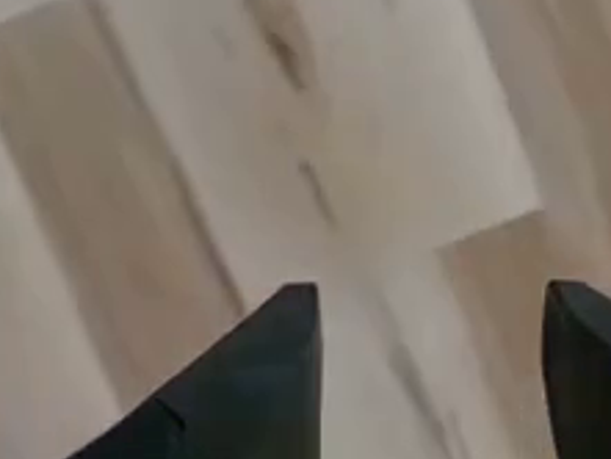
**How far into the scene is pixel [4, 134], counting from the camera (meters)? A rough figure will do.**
0.25 m

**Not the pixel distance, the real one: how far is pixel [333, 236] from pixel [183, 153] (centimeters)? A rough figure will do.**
5 cm

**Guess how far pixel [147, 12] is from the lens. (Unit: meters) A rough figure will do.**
0.24 m

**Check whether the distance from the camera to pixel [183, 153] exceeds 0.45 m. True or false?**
False

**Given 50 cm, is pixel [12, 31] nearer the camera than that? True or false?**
True

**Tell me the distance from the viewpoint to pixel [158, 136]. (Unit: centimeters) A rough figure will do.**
25 cm

